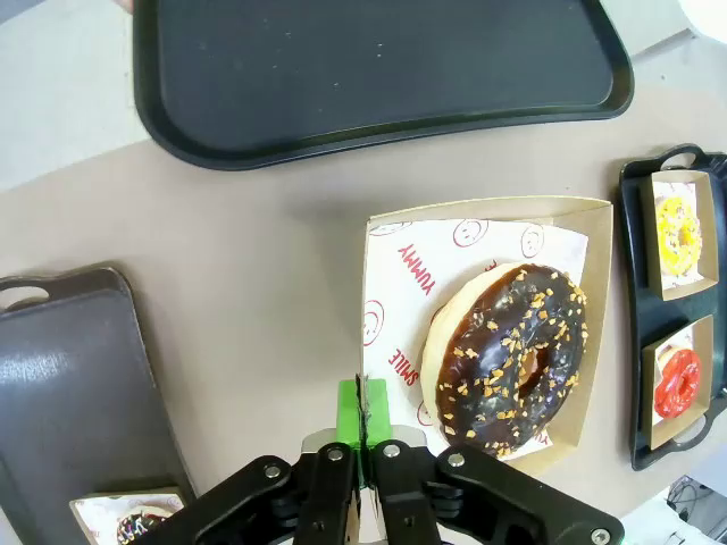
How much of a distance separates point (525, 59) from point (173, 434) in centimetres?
50.1

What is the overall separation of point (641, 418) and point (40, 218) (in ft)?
2.279

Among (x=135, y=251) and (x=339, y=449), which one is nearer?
(x=339, y=449)

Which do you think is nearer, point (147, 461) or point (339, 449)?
point (339, 449)

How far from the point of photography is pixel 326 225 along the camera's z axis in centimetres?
34.8

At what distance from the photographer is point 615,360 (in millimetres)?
410

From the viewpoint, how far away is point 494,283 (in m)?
0.165

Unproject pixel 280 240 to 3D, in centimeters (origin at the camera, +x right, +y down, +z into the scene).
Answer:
(-7.1, -3.2, 34.3)

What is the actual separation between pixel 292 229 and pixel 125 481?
304 mm

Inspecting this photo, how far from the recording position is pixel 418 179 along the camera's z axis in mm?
359

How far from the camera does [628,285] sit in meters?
0.398

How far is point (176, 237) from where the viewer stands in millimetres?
329

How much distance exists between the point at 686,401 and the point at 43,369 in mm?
729

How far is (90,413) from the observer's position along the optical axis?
321 mm

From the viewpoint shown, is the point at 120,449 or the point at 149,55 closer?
the point at 149,55

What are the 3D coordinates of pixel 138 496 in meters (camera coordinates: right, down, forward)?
(-0.215, 0.209, 0.313)

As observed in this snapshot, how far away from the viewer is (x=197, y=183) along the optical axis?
329mm

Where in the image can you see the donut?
(508, 358)
